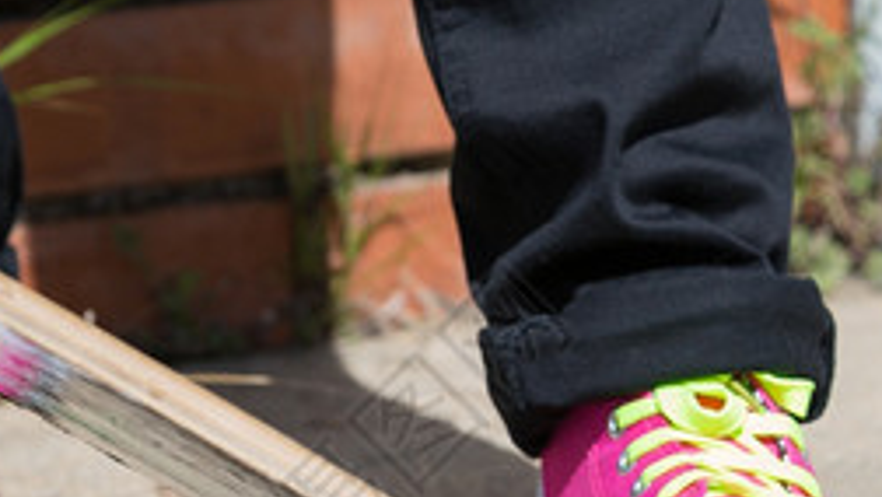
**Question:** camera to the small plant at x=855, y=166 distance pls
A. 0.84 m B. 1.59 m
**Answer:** B. 1.59 m

